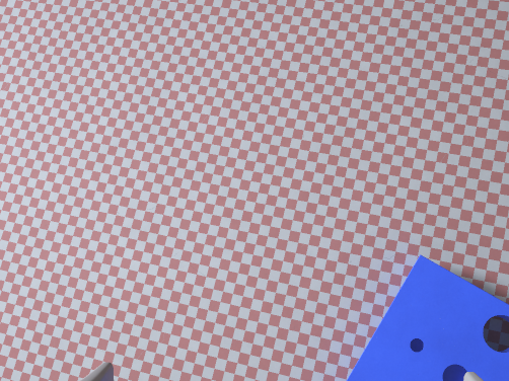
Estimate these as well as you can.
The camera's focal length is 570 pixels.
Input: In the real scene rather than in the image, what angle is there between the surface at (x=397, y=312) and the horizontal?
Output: Approximately 0 degrees
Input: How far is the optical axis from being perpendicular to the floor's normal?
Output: Approximately 69 degrees
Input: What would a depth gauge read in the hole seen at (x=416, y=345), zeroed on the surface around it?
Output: Approximately 9 mm
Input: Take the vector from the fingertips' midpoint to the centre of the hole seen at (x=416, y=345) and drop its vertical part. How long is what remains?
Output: Approximately 42 mm
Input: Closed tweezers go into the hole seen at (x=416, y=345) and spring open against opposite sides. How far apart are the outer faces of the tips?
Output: Approximately 11 mm
